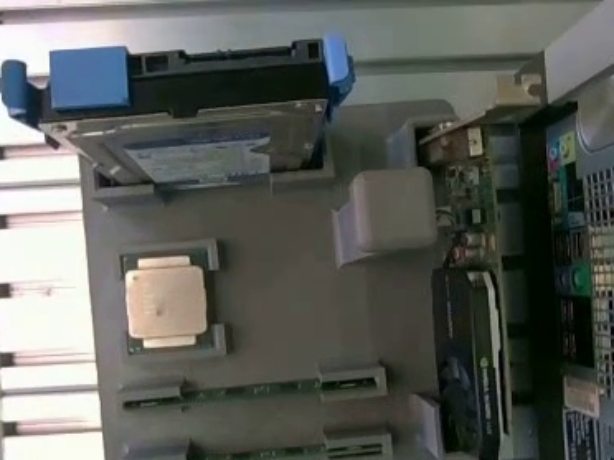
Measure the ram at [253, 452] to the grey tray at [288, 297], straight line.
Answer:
Looks like 89 millimetres.
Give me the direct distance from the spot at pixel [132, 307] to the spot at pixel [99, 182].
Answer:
Roughly 70 millimetres in a straight line.
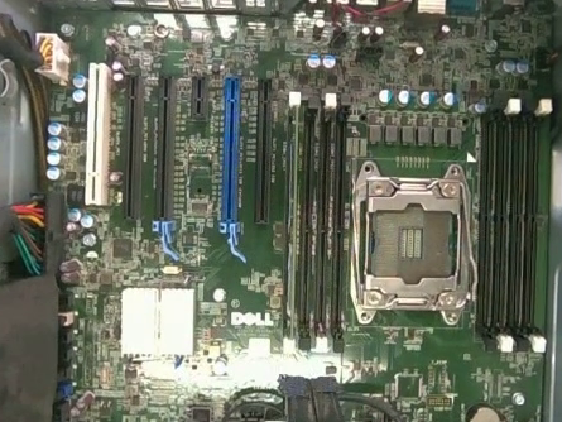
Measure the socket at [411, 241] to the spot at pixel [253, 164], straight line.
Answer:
Looks like 113 millimetres.
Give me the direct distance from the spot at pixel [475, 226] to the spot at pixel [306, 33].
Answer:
Roughly 168 millimetres in a straight line.
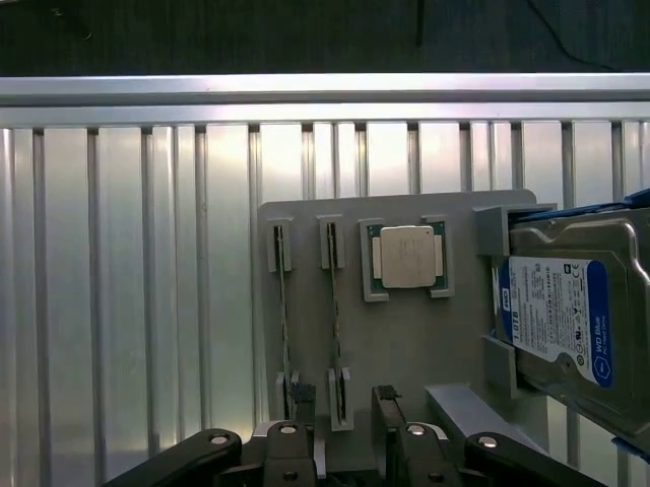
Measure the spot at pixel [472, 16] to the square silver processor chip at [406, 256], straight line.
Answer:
Looks like 1225 millimetres.
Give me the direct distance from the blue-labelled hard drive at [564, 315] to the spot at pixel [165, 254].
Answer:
Roughly 262 millimetres in a straight line.
